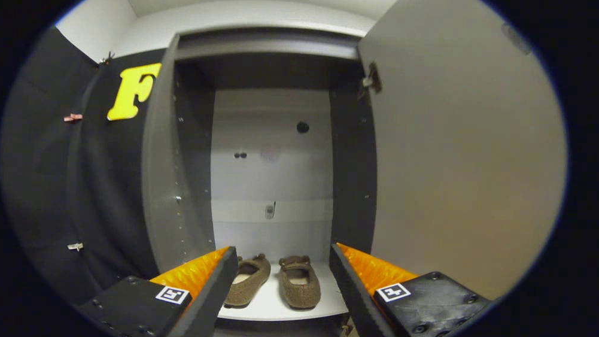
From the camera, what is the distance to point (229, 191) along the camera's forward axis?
0.545m

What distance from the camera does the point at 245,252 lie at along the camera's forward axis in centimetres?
54.6

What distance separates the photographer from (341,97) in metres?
0.493

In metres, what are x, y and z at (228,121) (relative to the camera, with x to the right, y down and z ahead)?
(-0.213, -0.164, 0.549)

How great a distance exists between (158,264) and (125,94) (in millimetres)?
823

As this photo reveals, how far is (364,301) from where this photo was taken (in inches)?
2.79

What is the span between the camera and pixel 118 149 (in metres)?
0.527

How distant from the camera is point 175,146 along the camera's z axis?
0.313 metres

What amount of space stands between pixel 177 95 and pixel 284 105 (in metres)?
0.339

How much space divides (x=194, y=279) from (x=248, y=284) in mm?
329

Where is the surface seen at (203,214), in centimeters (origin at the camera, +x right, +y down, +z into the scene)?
(-24.9, 14.1, 45.9)

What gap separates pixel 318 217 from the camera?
0.584m

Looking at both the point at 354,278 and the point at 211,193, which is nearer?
the point at 354,278

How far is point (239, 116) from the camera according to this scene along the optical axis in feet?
1.819

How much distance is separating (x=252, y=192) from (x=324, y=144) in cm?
27.2

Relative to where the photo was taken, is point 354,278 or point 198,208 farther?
point 198,208
